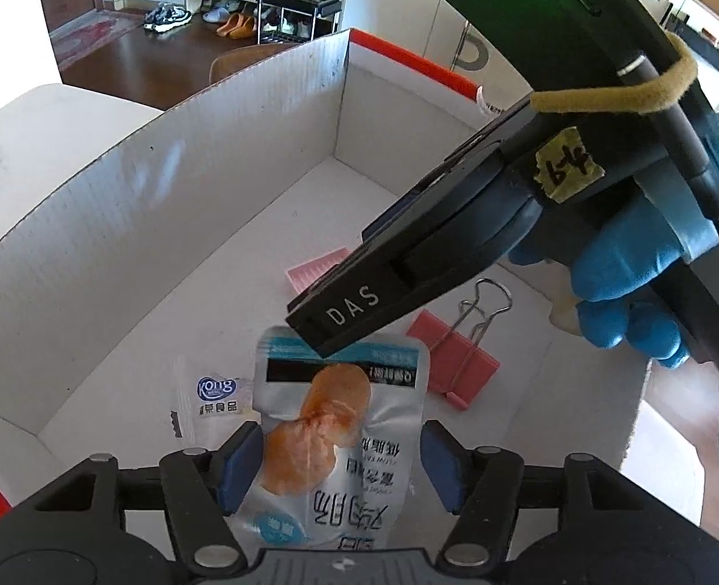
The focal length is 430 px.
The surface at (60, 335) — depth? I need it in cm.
15.9 cm
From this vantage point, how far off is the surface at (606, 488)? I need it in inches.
2.9 in
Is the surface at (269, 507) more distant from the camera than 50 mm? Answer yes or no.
yes
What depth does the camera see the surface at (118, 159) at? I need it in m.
0.145 m
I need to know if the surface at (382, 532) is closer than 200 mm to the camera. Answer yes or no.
yes
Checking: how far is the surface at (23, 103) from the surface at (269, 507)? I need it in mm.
446 mm
